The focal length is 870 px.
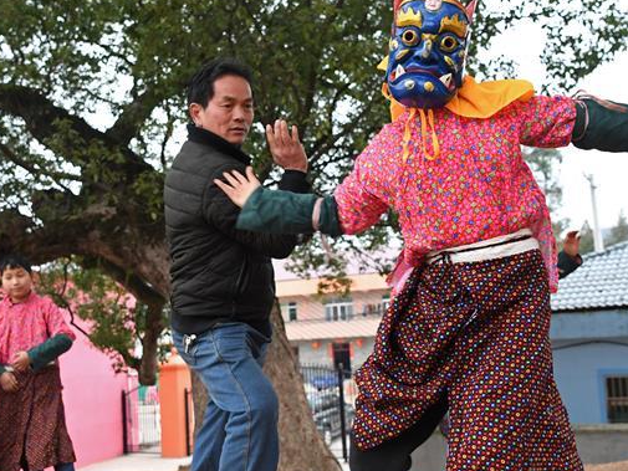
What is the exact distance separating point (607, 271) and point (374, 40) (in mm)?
9900

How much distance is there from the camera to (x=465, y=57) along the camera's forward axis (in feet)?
9.06

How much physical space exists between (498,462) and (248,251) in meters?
1.41

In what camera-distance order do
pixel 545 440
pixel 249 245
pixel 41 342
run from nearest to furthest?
1. pixel 545 440
2. pixel 249 245
3. pixel 41 342

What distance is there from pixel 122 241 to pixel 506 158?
5675 mm

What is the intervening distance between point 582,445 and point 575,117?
27.0ft

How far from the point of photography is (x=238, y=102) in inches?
139

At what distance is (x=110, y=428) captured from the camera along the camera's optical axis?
20.2 meters

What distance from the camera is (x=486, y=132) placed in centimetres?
255

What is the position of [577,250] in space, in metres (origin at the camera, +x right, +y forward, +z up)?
(0.91, 3.05, -0.05)

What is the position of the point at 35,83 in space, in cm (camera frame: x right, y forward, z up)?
(-223, 686, 122)

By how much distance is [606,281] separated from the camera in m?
14.5

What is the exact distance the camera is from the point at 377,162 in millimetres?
2642

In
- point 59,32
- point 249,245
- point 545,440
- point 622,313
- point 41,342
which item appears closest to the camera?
point 545,440

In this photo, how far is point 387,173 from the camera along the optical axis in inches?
102

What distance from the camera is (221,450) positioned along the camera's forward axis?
349 centimetres

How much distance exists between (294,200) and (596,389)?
11.8 m

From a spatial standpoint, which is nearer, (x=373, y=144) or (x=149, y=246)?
(x=373, y=144)

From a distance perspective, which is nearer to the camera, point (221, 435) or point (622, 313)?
point (221, 435)

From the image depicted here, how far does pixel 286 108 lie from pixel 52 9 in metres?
2.23

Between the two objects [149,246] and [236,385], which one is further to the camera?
[149,246]

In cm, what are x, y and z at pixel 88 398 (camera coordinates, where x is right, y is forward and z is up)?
(-515, 1945, -373)

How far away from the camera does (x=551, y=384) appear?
8.09 ft
